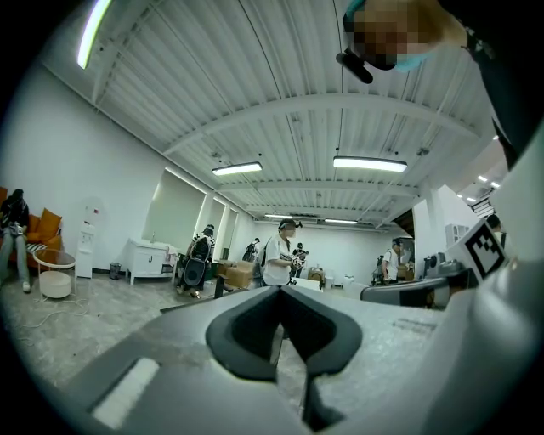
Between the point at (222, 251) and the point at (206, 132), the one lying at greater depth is the point at (222, 251).
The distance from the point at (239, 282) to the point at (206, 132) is 334 centimetres.
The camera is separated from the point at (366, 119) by 114 centimetres.
